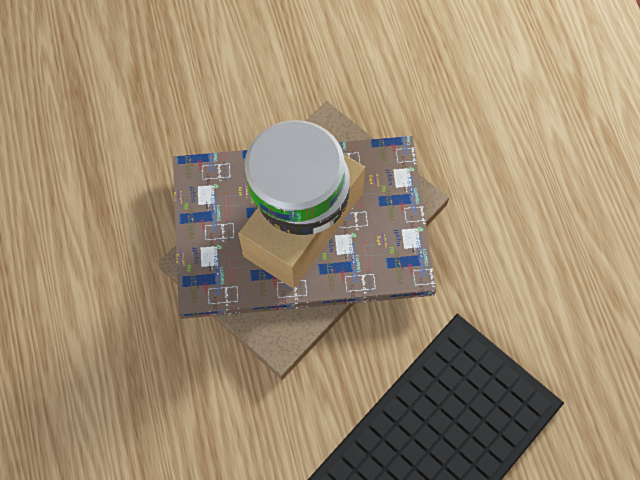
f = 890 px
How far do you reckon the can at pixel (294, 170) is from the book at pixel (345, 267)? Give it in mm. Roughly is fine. 145mm.
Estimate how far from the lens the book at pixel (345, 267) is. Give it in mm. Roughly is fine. 857mm.
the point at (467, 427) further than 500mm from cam Yes.
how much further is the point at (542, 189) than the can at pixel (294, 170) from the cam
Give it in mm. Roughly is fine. 177mm.
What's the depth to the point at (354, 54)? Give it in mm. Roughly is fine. 988mm.
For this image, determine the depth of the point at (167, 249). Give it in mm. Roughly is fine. 903mm.
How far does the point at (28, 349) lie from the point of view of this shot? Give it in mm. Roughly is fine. 865mm.
